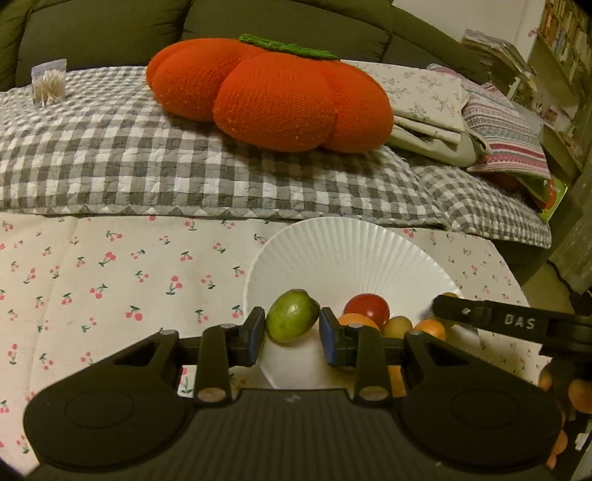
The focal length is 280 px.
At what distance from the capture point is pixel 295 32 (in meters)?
0.570

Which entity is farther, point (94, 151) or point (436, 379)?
point (94, 151)

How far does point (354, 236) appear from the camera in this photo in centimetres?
26.8

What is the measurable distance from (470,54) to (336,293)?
1.163 metres

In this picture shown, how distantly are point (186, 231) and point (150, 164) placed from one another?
0.082m

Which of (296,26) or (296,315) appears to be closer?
(296,315)

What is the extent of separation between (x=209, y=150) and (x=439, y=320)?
28.6cm

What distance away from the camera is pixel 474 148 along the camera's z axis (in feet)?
1.545

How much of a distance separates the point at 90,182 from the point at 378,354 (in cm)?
29.1

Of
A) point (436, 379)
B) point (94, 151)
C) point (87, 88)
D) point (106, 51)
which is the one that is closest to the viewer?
point (436, 379)

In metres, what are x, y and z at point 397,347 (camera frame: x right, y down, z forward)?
(0.040, 0.038, 0.096)

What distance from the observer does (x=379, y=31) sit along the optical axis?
598mm

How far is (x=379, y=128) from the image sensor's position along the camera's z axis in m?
0.307

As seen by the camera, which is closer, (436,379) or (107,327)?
(436,379)

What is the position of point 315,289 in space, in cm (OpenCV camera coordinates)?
(1.9, 3.4, 23.1)

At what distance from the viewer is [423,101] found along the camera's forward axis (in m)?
0.471

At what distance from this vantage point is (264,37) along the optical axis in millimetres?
565

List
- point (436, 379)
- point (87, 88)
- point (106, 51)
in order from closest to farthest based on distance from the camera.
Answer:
point (436, 379) → point (87, 88) → point (106, 51)

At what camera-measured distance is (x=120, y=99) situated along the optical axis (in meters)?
0.298

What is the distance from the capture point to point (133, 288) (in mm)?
198

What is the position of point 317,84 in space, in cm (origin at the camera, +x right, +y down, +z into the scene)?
(2.6, -17.6, 25.7)

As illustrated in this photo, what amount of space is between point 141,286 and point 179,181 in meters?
0.113

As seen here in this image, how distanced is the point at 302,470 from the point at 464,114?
724 mm
